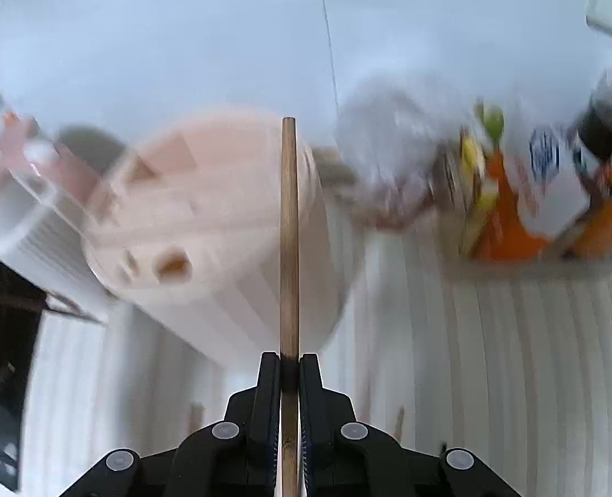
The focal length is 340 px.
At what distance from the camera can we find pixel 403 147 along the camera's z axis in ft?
1.116

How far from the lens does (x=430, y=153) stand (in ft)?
1.085

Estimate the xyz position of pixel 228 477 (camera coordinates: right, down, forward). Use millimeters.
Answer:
(-17, 50, 62)

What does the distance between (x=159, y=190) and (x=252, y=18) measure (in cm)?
18.6

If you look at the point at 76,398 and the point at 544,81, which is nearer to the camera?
the point at 544,81

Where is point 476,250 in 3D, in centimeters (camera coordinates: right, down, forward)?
(17.0, -0.1, 31.3)

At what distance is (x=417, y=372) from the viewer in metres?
0.308

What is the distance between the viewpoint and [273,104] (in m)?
0.342

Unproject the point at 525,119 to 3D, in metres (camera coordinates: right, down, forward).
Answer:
(0.186, -0.113, 0.234)

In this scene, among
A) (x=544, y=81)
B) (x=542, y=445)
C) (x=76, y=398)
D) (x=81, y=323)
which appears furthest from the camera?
(x=81, y=323)

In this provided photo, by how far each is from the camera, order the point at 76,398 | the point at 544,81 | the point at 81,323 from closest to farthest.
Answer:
the point at 544,81
the point at 76,398
the point at 81,323

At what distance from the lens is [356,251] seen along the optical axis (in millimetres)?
385

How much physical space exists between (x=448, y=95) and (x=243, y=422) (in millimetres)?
288

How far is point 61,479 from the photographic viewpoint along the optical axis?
27.1 centimetres

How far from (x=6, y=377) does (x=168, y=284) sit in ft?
1.522

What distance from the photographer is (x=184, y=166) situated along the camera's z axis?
0.235 meters

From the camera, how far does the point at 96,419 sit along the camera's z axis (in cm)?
31.3

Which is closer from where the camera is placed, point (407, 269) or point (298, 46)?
point (298, 46)

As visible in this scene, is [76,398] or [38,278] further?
[76,398]

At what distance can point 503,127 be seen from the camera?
0.845 ft

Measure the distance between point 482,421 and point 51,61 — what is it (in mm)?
583

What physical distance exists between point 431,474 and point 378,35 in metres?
0.323

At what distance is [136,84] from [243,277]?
0.285 meters
